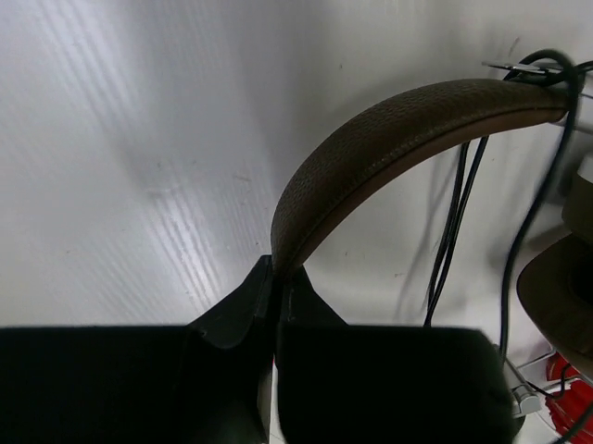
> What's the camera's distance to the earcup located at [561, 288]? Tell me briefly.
About 168 mm from the camera.
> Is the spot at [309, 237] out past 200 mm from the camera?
no
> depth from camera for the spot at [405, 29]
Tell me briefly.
Estimated at 124 mm.
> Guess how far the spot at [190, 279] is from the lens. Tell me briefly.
It's about 181 mm away.
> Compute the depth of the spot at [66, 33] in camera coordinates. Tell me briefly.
It's about 113 mm away.
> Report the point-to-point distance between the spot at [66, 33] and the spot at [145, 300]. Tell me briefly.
About 123 mm, straight-line.
